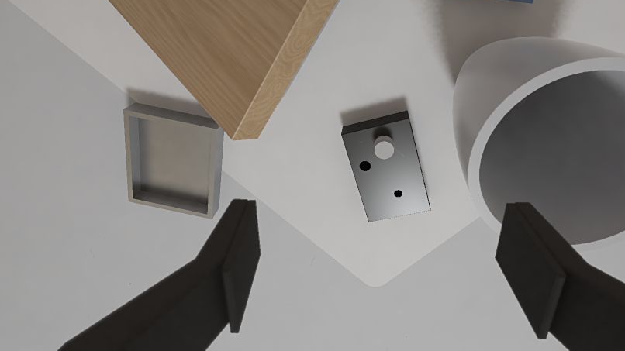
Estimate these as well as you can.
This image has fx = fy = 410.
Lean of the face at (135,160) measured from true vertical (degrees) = 1
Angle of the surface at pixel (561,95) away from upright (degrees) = 12
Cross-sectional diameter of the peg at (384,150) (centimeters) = 1.3
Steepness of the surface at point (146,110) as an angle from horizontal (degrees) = 89
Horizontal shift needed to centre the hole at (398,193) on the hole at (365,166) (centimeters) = 3.3
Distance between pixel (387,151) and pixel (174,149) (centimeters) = 16.6
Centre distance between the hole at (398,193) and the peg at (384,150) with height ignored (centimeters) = 4.1
